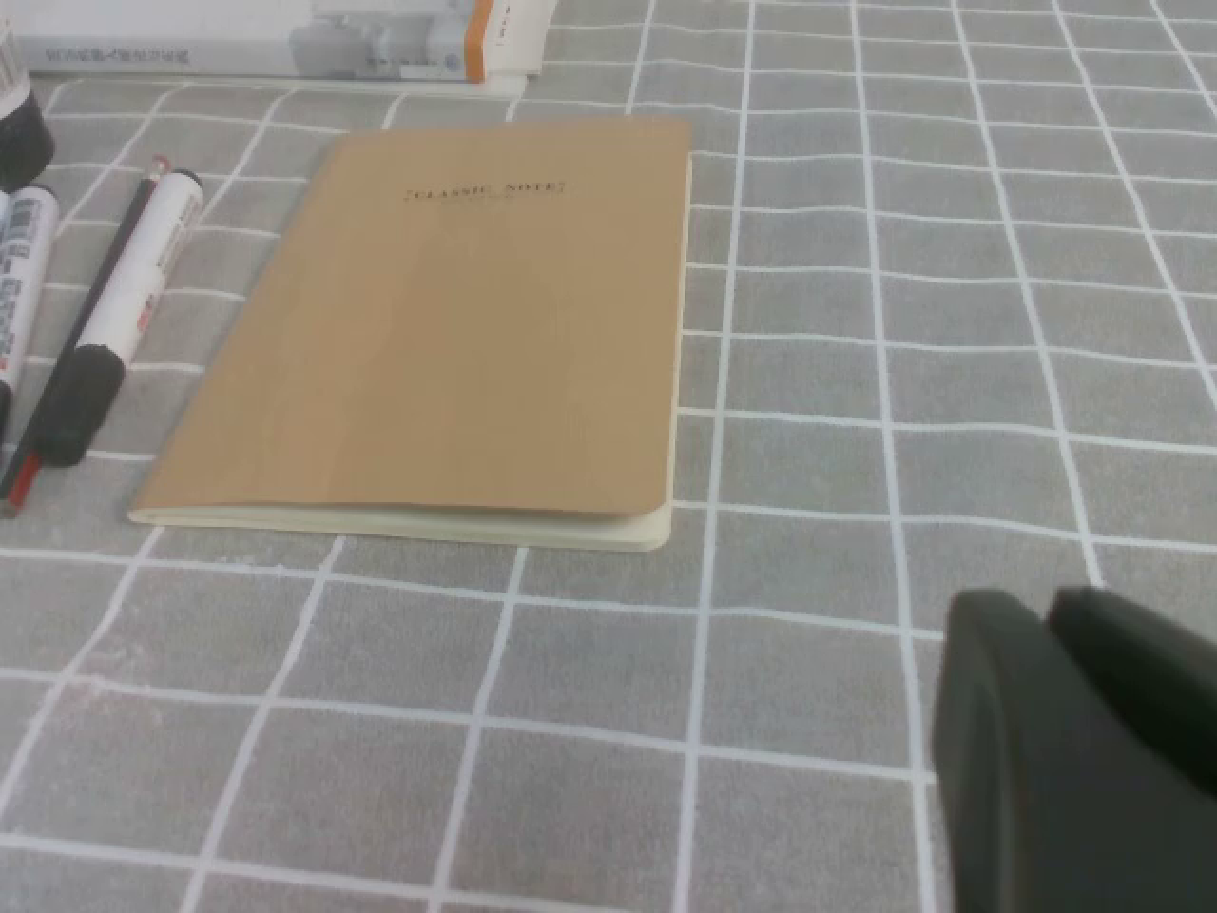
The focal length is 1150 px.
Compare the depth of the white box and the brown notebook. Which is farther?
The white box is further away.
